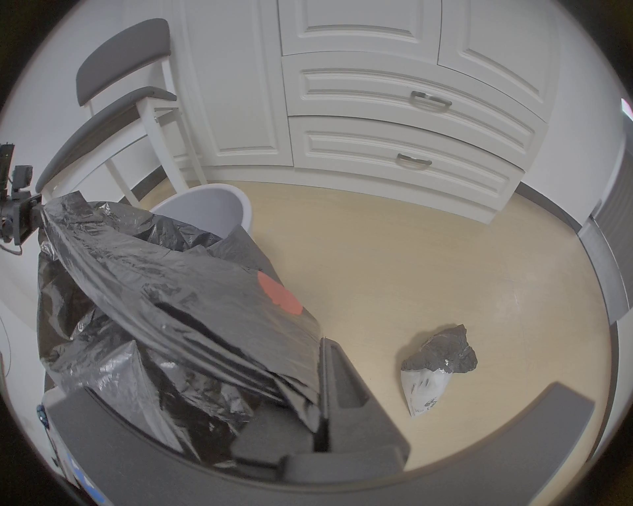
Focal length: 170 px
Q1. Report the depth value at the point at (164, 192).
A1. 0.722 m.

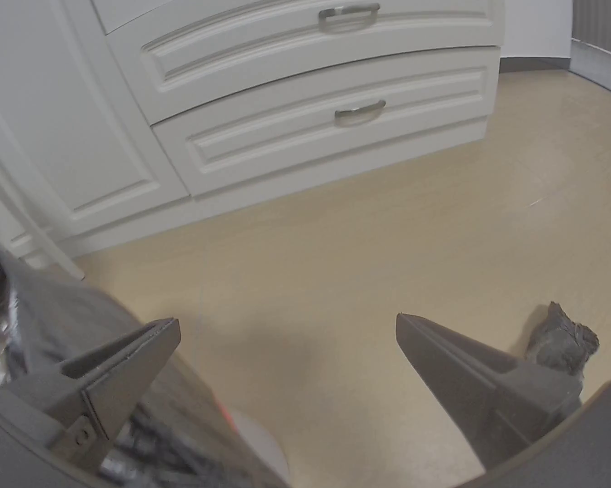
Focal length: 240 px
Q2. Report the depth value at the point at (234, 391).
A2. 0.302 m.

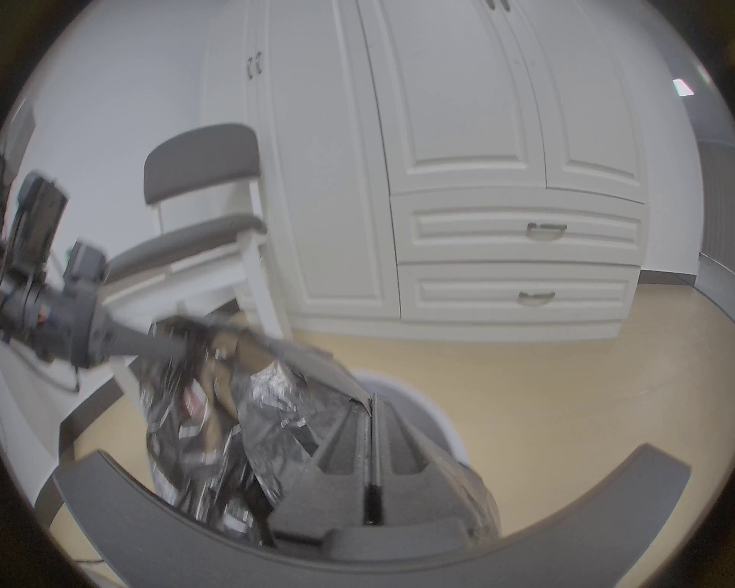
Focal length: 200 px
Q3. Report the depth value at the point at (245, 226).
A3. 0.238 m.

